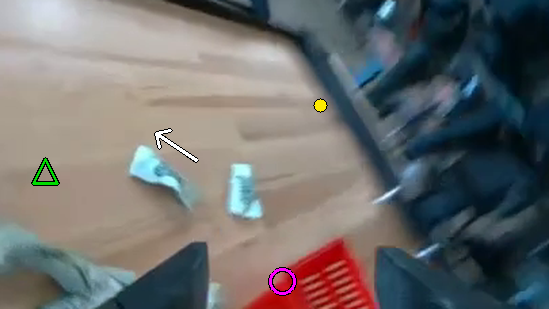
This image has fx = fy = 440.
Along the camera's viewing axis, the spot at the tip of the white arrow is 35.6 centimeters out.
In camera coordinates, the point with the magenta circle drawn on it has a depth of 28.1 centimeters.
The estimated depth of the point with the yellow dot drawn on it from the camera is 70.3 centimeters.
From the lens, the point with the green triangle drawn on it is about 25.6 centimeters away.
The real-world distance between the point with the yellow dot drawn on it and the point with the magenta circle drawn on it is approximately 45.6 centimeters.
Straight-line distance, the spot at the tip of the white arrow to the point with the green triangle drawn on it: 11.1 centimeters.
